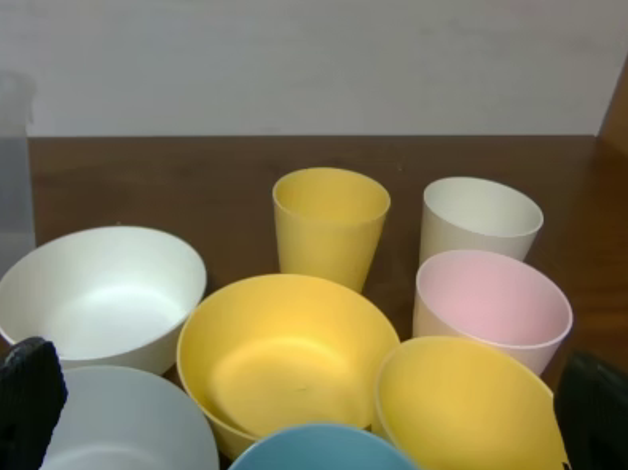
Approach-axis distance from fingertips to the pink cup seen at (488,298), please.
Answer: Roughly 18.4 cm.
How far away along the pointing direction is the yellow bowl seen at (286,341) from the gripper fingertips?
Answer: Around 19.3 cm to go.
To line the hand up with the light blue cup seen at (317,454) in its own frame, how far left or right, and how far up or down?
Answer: Move 0.6 cm right and 9.7 cm down.
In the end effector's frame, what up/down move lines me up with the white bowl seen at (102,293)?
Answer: Move 13.6 cm down.
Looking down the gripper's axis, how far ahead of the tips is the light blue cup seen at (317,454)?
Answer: 6.4 cm more.
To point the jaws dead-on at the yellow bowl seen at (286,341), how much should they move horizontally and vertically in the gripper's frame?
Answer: Go 1.1 cm left and 15.1 cm down.
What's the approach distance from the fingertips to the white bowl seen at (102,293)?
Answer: Estimated 22.4 cm.
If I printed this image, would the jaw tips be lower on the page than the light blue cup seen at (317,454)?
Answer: No.
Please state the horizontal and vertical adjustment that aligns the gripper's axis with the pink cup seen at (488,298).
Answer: It's 11.0 cm right and 11.0 cm down.
